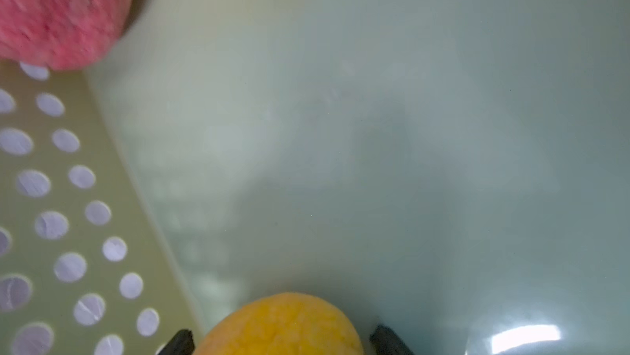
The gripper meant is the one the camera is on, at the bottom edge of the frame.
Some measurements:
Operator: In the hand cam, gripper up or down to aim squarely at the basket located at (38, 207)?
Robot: The gripper should go up.
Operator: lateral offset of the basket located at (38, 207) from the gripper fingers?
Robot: 96 mm to the left or so.
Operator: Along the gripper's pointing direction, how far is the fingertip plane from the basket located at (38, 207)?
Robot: 26 mm in the pointing direction.
